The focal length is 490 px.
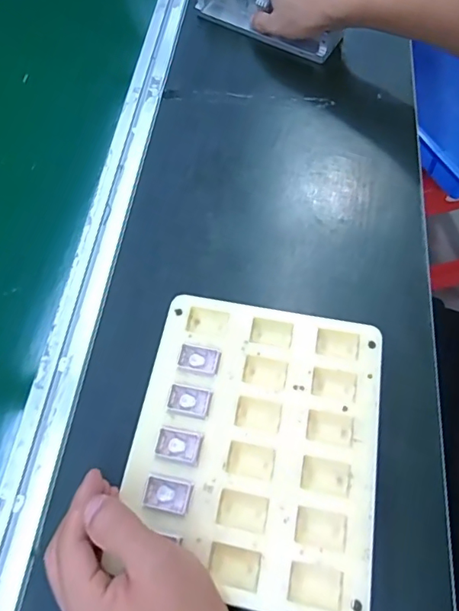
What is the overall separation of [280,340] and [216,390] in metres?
0.068

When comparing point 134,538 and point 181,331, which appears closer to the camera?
point 134,538

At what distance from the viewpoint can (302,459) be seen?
0.387 meters

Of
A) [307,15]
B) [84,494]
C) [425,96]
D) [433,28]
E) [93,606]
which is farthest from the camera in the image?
[425,96]

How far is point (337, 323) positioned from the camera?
0.415 meters

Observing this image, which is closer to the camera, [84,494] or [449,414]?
[84,494]

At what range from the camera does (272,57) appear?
55.6cm

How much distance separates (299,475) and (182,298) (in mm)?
164

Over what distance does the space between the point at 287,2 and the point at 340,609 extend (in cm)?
54.7

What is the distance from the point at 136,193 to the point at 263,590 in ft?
1.138

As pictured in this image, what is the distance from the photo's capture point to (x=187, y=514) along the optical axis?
1.249ft

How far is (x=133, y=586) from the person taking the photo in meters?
0.324

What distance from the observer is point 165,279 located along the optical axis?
1.521 ft

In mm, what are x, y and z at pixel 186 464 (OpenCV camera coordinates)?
(-30, 110, 389)

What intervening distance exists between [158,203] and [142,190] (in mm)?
24

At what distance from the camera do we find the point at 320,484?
0.392 metres

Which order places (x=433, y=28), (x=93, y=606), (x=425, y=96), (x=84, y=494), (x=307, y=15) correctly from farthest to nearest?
(x=425, y=96), (x=307, y=15), (x=433, y=28), (x=84, y=494), (x=93, y=606)

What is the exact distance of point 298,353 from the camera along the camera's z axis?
410 mm

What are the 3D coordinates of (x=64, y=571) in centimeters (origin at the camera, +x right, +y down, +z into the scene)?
(-9.6, 15.0, 33.1)

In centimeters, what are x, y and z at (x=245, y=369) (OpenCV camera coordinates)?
(1.4, 4.8, 41.9)

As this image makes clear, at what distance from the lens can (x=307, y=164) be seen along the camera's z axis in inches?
19.42

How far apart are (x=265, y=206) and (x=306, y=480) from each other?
9.66 inches

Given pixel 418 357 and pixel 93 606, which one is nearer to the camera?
pixel 93 606
